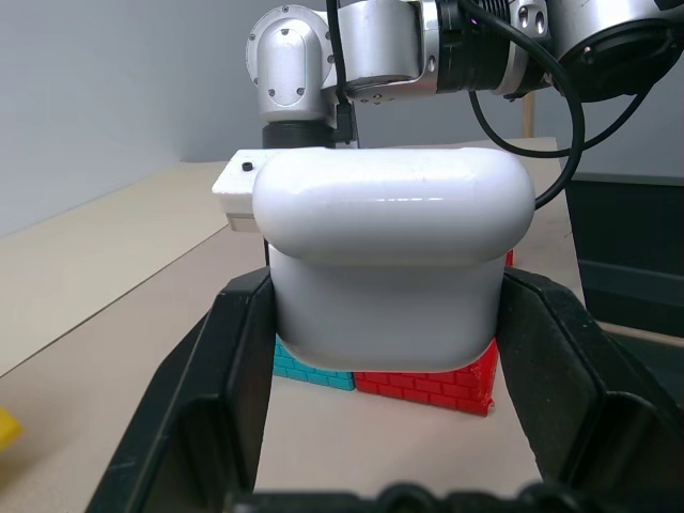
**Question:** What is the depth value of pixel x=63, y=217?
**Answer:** 69.1 centimeters

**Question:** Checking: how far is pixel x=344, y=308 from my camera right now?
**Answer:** 8.8 centimeters

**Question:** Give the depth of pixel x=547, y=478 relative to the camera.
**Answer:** 7.1 centimeters

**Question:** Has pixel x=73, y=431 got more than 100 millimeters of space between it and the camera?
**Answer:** yes

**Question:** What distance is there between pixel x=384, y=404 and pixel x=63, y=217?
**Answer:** 68.7 centimeters

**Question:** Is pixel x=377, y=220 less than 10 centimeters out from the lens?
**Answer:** yes

